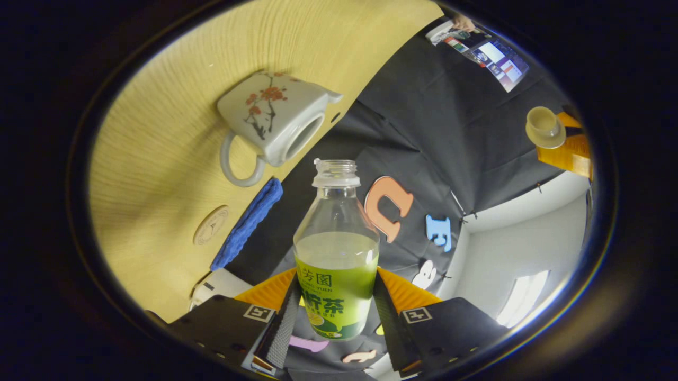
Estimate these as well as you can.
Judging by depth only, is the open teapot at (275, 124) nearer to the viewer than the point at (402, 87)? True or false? true
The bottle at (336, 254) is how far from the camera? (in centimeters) 9.4cm
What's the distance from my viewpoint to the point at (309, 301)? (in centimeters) 10.3cm
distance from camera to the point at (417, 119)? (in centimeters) 72.3cm
